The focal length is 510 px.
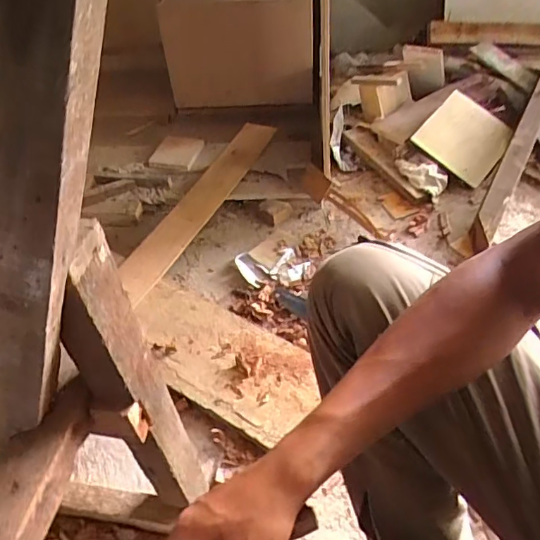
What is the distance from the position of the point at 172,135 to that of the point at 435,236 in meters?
0.747

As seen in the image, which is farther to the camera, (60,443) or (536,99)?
(536,99)

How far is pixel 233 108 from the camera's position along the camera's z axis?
1550 millimetres

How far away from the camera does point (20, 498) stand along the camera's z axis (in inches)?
17.94

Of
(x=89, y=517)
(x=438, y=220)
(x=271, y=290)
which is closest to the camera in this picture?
(x=89, y=517)

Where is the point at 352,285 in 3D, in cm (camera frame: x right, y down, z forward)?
(7.9, 1.5, 49.6)

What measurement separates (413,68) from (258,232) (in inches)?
24.63

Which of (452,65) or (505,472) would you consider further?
(452,65)

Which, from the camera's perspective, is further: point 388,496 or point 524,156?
point 524,156

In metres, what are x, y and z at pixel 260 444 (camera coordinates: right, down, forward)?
(-0.016, 0.286, 0.844)

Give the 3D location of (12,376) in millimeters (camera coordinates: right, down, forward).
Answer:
(-210, 87, 420)

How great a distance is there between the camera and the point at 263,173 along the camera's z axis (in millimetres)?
1368

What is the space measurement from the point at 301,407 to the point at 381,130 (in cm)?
83.9

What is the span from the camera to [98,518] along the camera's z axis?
772 millimetres

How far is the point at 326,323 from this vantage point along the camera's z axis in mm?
506

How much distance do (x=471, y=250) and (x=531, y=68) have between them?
675 millimetres

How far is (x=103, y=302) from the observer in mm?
439

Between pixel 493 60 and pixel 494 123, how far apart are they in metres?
0.201

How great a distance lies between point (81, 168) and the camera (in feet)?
1.057

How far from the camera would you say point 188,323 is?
100.9cm

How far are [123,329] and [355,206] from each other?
875mm

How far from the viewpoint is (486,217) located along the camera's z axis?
3.607 ft

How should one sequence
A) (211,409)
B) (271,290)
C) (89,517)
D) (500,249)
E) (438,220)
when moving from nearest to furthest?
(500,249) < (89,517) < (211,409) < (271,290) < (438,220)
